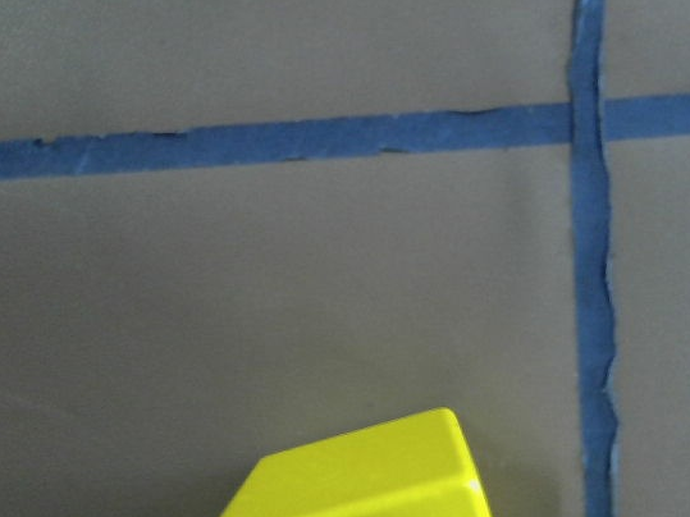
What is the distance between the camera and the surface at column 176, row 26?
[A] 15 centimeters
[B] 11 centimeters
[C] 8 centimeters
[A] 15 centimeters
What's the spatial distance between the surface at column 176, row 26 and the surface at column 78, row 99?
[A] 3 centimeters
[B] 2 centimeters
[A] 3 centimeters
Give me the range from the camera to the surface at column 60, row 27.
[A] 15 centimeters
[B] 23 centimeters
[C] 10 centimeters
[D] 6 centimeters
[A] 15 centimeters
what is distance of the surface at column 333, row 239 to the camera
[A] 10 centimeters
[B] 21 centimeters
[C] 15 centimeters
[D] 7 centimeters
[C] 15 centimeters
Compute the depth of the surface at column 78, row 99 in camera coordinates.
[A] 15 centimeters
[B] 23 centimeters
[A] 15 centimeters
